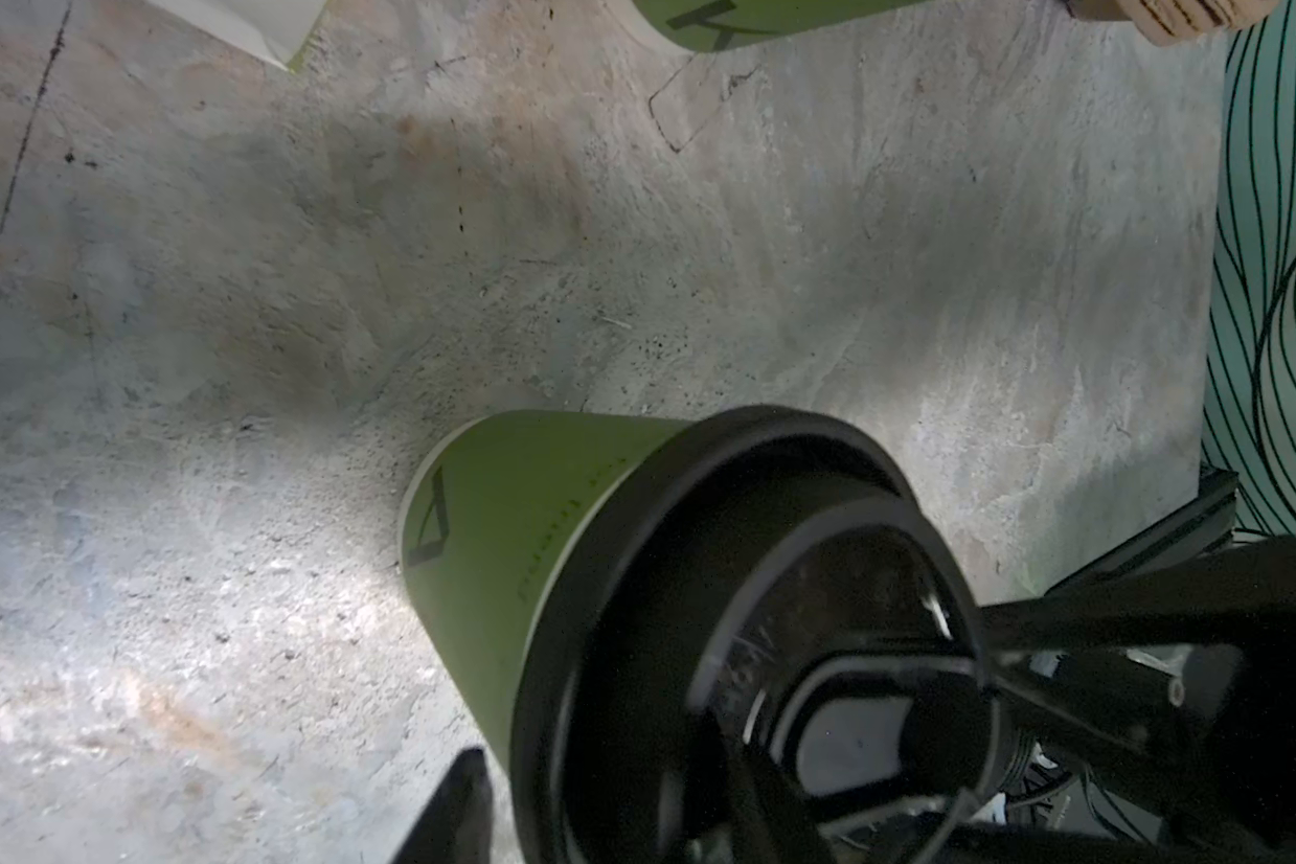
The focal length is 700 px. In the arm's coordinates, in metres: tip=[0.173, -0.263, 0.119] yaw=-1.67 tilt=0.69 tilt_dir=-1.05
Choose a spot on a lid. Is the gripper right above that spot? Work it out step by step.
Lid: at (699, 604)
Spot straight below the gripper: (604, 774)
Error right in the picture ~ 0.012 m
Error up in the picture ~ 0.021 m
Picture right, in the arm's axes = (cos(yaw), sin(yaw)) = (cos(-1.67), sin(-1.67)) = (-0.099, -0.995)
Picture up, in the arm's axes = (-sin(yaw), cos(yaw)) = (0.995, -0.099)
Move = error right * picture right + error up * picture up = 0.012 * (-0.099, -0.995) + 0.021 * (0.995, -0.099) = (0.020, -0.014) m
Goal = tip + move = (0.173, -0.263) + (0.020, -0.014) = (0.193, -0.277) m
Distance to move = sqrt(0.020**2 + (-0.014)**2) = 0.024 m
Lined up (within 0.02 m)? 0.024 >= 0.02, so no
